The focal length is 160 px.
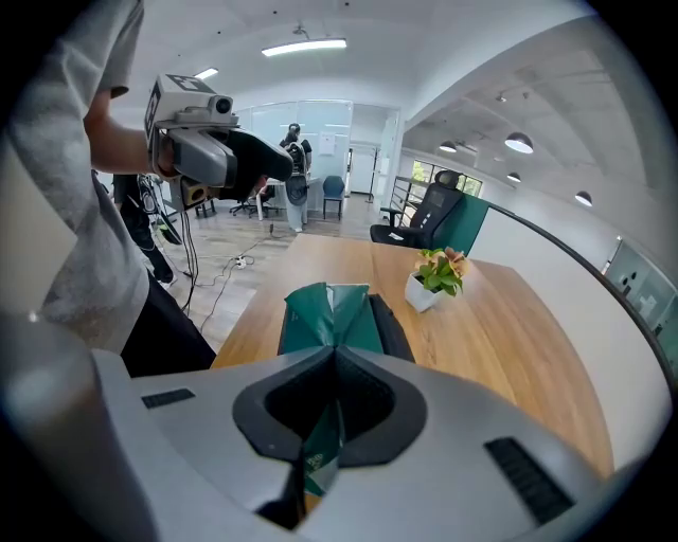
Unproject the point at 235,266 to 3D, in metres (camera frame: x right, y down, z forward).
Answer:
(-1.168, -0.020, 1.639)

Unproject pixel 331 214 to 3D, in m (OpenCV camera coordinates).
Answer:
(-0.165, -1.201, 3.465)

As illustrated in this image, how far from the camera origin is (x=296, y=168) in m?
1.747

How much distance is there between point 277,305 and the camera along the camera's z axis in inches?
12.12

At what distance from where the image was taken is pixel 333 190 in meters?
3.070

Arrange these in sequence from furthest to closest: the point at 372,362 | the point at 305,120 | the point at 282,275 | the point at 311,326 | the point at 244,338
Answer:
the point at 305,120
the point at 282,275
the point at 244,338
the point at 311,326
the point at 372,362

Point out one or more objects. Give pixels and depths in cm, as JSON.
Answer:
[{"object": "small flower pot", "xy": [436, 276], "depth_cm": 26.3}, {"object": "box", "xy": [392, 324], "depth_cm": 19.0}]

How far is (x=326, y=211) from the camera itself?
11.374 ft

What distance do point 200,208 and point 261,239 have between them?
2491 millimetres

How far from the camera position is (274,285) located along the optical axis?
1.160ft

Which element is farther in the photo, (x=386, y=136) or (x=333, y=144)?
(x=386, y=136)

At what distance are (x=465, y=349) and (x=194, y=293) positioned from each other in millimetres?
1902

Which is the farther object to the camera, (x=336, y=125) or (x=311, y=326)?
(x=336, y=125)

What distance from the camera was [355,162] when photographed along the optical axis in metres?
4.219

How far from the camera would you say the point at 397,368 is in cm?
7.3

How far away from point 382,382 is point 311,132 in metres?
3.910

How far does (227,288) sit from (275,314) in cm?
142.4

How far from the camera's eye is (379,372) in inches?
2.83
